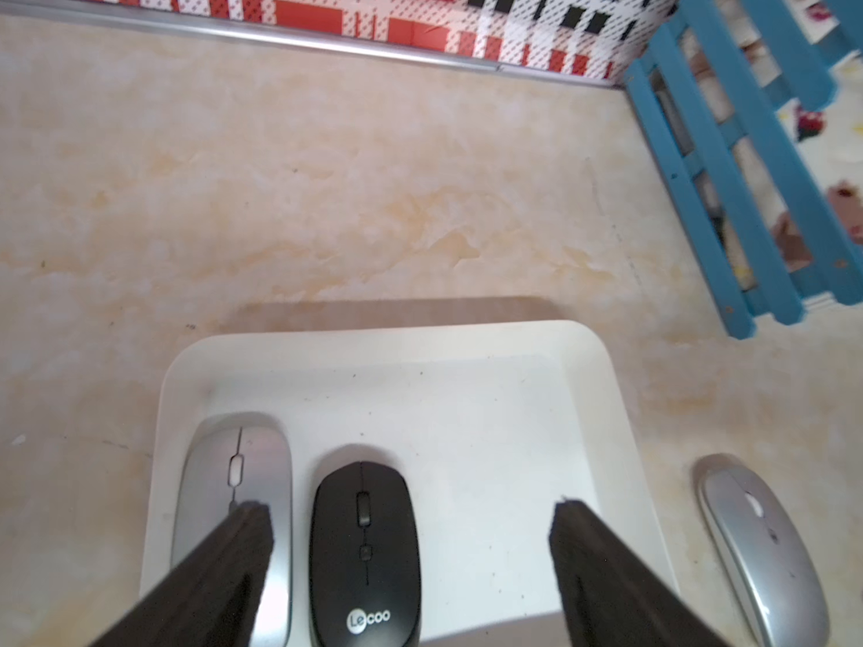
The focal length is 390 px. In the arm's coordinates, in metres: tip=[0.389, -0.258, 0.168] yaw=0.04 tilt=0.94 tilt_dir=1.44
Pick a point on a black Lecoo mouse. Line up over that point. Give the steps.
Black Lecoo mouse: pixel (362, 562)
Going straight down, the gripper lands at: (352, 514)
Gap right in the picture: about 0.006 m
Gap up in the picture: about -0.020 m
Picture right, in the arm's axes = (cos(yaw), sin(yaw)) = (cos(0.04), sin(0.04)) = (0.999, 0.040)
Picture up, in the arm's axes = (-sin(yaw), cos(yaw)) = (-0.040, 0.999)
Move = gap right * picture right + gap up * picture up = 0.006 * (0.999, 0.040) + (-0.020) * (-0.040, 0.999) = (0.007, -0.020) m
New position = tip + move = (0.389, -0.258) + (0.007, -0.020) = (0.396, -0.278) m
Length of the move = sqrt(0.007^2 + (-0.020)^2) = 0.021 m
Lined up already (within 0.02 m)? 0.021 >= 0.02, so no
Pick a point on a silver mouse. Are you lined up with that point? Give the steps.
Silver mouse: pixel (237, 472)
Going straight down, the gripper lands at: (352, 514)
Gap right in the picture: about -0.062 m
Gap up in the picture: about 0.020 m
Picture right, in the arm's axes = (cos(yaw), sin(yaw)) = (cos(0.04), sin(0.04)) = (0.999, 0.040)
Picture up, in the arm's axes = (-sin(yaw), cos(yaw)) = (-0.040, 0.999)
Move = gap right * picture right + gap up * picture up = -0.062 * (0.999, 0.040) + 0.020 * (-0.040, 0.999) = (-0.063, 0.018) m
New position = tip + move = (0.389, -0.258) + (-0.063, 0.018) = (0.326, -0.240) m
Length of the move = sqrt((-0.063)^2 + 0.018^2) = 0.066 m
Lined up (within 0.02 m)? 0.066 >= 0.02, so no
